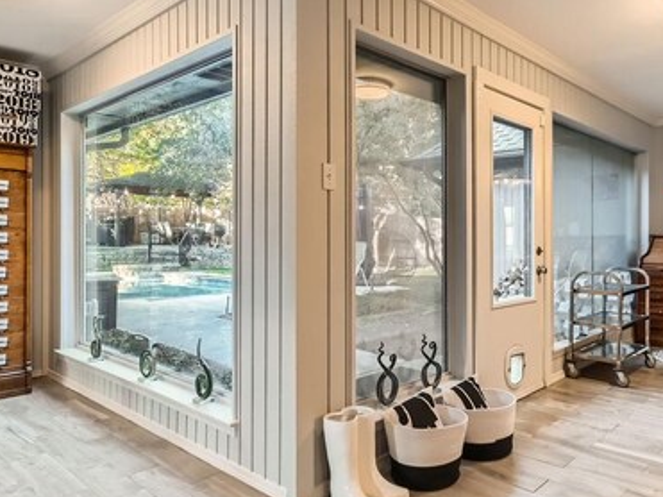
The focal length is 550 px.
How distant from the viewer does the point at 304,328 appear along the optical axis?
238 cm

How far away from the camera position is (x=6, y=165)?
14.6 feet

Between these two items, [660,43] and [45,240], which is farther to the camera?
[45,240]

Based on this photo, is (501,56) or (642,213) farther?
(642,213)

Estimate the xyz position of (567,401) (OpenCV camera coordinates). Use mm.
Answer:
(1623, 1051, 3567)

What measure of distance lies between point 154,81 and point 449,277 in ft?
7.21

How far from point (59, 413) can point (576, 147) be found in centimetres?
445

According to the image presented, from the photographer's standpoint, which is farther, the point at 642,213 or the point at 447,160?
the point at 642,213

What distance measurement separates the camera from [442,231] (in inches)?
128

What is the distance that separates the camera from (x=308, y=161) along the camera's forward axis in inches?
93.7

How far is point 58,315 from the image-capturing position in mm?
4736

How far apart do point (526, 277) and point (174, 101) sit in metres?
2.62

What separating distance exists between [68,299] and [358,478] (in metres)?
3.11

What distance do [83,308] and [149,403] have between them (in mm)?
1425

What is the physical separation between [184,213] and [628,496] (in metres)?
2.89

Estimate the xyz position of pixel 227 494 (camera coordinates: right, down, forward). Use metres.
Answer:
(-0.44, 1.09, 2.57)

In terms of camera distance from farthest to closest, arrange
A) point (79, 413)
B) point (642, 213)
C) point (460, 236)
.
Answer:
point (642, 213), point (79, 413), point (460, 236)

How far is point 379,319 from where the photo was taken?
2922mm

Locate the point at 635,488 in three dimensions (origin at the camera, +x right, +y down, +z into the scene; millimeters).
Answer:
(1375, 1091, 2310)

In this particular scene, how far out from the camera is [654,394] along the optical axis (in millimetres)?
3641

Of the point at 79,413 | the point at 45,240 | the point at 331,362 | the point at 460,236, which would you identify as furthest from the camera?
the point at 45,240

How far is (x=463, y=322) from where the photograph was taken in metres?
3.18

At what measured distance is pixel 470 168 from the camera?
10.5ft
